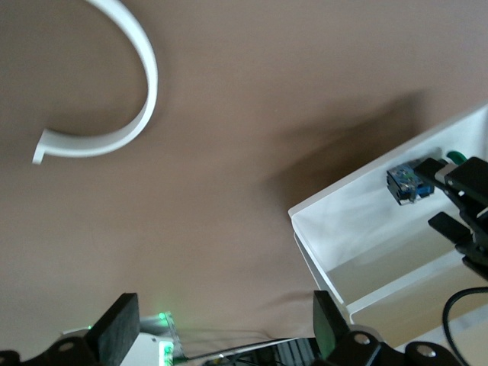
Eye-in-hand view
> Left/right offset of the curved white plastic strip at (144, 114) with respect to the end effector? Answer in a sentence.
With respect to the gripper tips, the lateral displacement of the curved white plastic strip at (144, 114) is 0.093 m to the left.
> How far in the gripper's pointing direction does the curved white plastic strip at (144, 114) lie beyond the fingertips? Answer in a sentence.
For the fingertips to be even with the curved white plastic strip at (144, 114), the arm must advance 0.145 m.
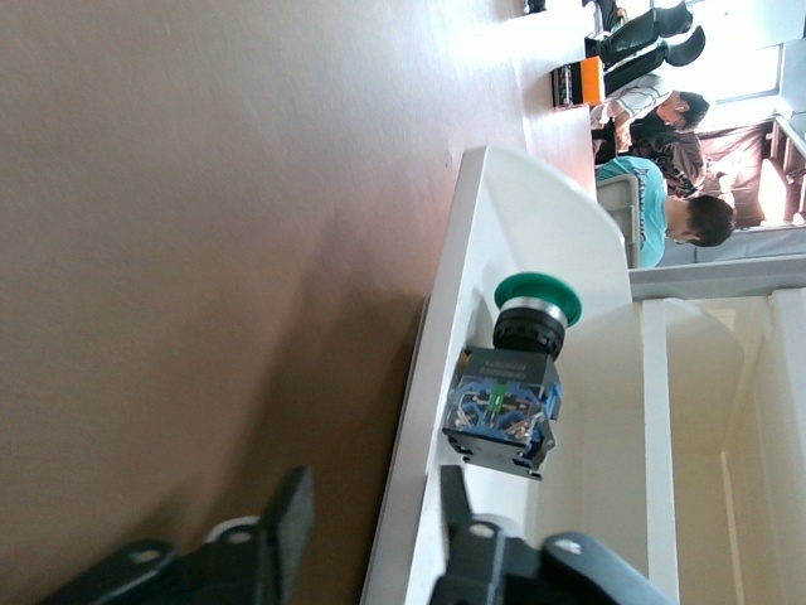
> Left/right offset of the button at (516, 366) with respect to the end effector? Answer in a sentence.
With respect to the gripper tips, the lateral displacement of the button at (516, 366) is 0.057 m to the right.
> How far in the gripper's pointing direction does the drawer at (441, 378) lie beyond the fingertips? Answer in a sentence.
For the fingertips to be even with the drawer at (441, 378), the arm must advance 0.033 m.
